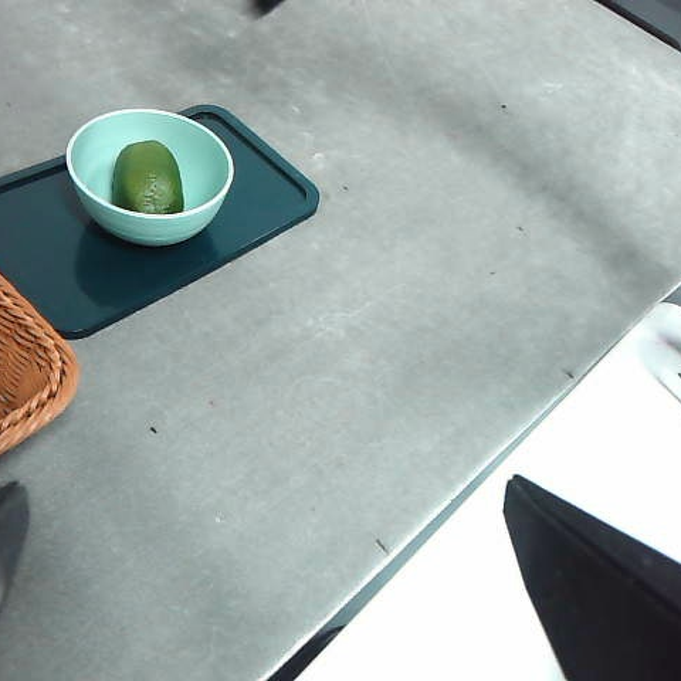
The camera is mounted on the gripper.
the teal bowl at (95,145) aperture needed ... 11.9 centimeters
